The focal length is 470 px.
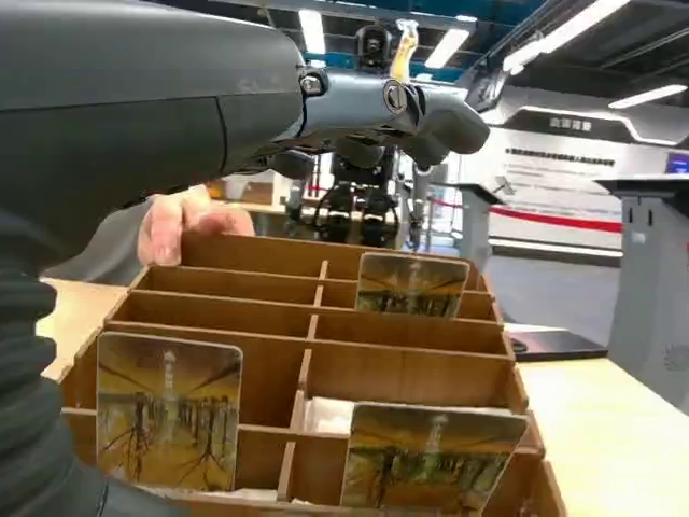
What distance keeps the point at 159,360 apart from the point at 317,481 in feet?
0.259

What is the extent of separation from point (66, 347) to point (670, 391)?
151.5 cm

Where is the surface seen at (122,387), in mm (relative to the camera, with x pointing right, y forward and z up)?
(-84, 180, -49)

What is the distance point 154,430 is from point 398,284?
133mm

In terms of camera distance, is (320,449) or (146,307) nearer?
(320,449)

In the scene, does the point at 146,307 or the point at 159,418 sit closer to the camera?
the point at 159,418

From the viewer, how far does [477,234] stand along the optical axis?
343.5 cm

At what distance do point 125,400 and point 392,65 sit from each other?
6.852 ft

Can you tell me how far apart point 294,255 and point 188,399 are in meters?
0.139

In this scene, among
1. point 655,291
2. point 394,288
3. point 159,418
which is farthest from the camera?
point 655,291

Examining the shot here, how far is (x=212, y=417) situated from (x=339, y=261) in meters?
0.145

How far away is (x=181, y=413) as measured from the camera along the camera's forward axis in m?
0.182

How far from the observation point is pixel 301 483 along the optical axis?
0.189 meters

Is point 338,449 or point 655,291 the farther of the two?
point 655,291

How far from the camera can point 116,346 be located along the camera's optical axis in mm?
177

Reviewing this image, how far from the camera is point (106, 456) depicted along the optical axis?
18.4 cm

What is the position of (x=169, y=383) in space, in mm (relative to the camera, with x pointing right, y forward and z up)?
(-66, 180, -48)

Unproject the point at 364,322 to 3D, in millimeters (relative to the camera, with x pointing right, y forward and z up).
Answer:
(11, 257, -35)

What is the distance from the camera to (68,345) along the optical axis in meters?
0.439

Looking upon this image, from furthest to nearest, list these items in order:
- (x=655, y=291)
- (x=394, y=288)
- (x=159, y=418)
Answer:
(x=655, y=291)
(x=394, y=288)
(x=159, y=418)

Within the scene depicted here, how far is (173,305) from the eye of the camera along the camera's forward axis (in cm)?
25.7

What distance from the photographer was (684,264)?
4.146 ft

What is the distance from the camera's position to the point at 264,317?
0.851ft
